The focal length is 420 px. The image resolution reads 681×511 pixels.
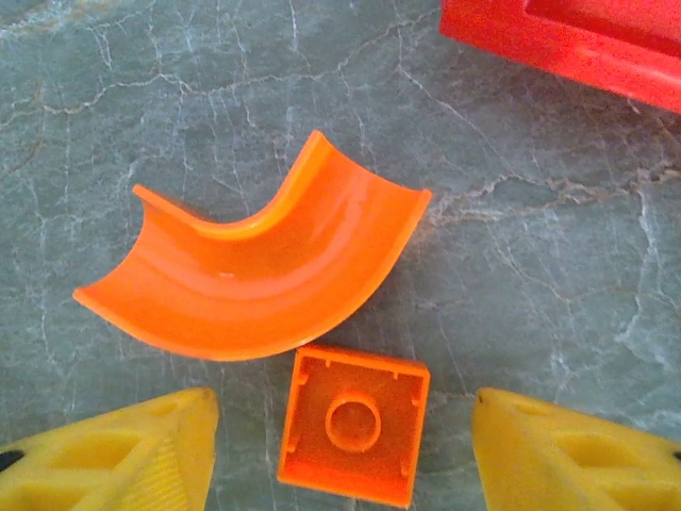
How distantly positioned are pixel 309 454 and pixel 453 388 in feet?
0.132

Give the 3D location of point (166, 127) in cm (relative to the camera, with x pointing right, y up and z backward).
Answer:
(-5.2, 3.6, -12.0)

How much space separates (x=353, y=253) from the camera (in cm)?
9.8

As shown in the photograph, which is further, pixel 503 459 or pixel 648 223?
pixel 648 223

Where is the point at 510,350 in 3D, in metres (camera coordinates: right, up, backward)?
(0.043, -0.026, -0.108)

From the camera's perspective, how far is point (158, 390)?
115 mm

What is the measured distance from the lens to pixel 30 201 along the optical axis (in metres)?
0.122

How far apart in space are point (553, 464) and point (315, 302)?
0.184ft

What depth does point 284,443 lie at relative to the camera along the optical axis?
0.097 metres

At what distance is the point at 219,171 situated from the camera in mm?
117

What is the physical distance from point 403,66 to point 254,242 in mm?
64

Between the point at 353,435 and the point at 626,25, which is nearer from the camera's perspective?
the point at 626,25

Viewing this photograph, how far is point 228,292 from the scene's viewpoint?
0.102 metres

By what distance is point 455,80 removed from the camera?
11.3cm

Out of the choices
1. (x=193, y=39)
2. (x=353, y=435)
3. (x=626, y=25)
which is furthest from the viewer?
(x=193, y=39)

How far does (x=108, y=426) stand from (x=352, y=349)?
59 millimetres

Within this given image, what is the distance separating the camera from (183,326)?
10.0cm

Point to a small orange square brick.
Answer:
[354, 437]
